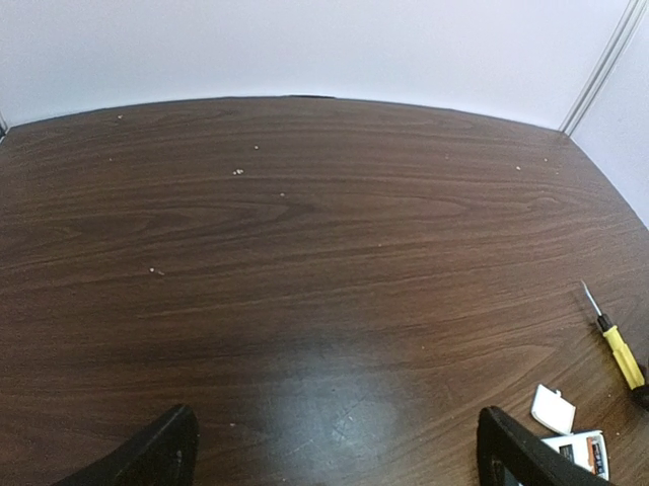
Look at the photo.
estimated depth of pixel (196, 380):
8.2 inches.
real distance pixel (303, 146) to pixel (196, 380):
11.3 inches.
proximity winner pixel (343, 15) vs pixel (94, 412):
Pixel (94, 412).
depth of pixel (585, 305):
12.6 inches.
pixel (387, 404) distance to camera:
8.8 inches.
